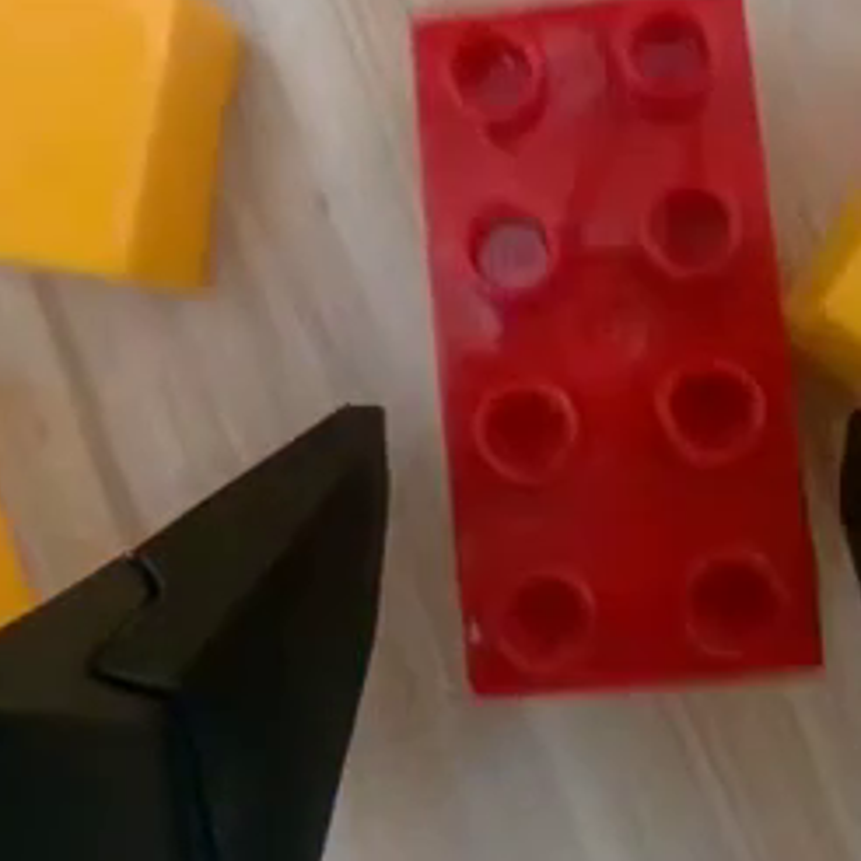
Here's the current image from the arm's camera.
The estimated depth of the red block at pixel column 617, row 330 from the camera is 9.7 centimetres.
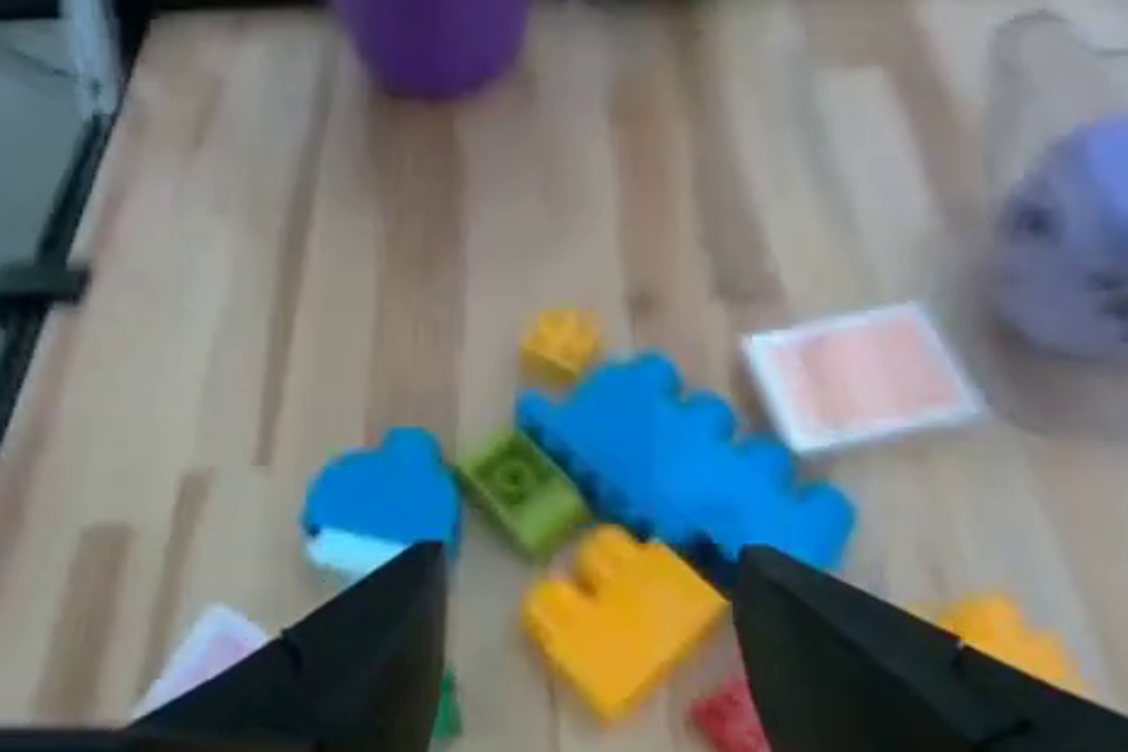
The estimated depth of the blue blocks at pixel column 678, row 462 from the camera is 33.5 centimetres.
